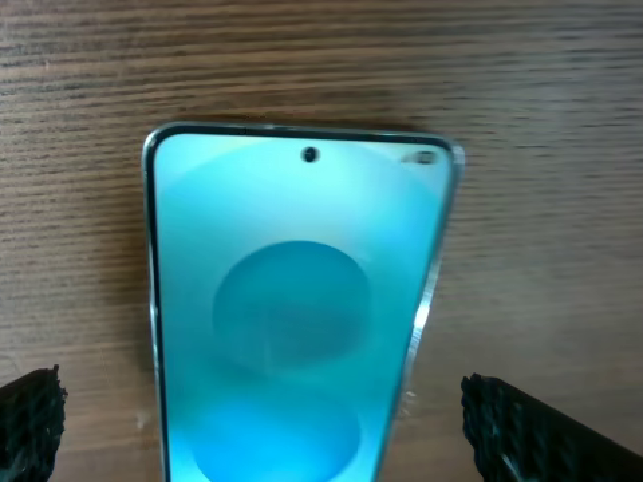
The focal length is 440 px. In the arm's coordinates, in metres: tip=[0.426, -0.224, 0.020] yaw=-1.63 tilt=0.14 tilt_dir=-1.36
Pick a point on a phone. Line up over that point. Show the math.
Phone: at (296, 212)
Spot straight below the gripper: (257, 334)
Gap right in the picture ≈ 0.010 m
Gap up in the picture ≈ 0.035 m
Picture right, in the arm's axes = (cos(yaw), sin(yaw)) = (cos(-1.63), sin(-1.63)) = (-0.059, -0.998)
Picture up, in the arm's axes = (-sin(yaw), cos(yaw)) = (0.998, -0.059)
Move = gap right · picture right + gap up · picture up = 0.010 · (-0.059, -0.998) + 0.035 · (0.998, -0.059) = (0.034, -0.012) m
Target = tip + move = (0.426, -0.224) + (0.034, -0.012) = (0.460, -0.236) m
Distance to move = √(0.034² + (-0.012)²) = 0.036 m
Lined up to begin with (within 0.02 m)? 0.036 ≥ 0.02, so no
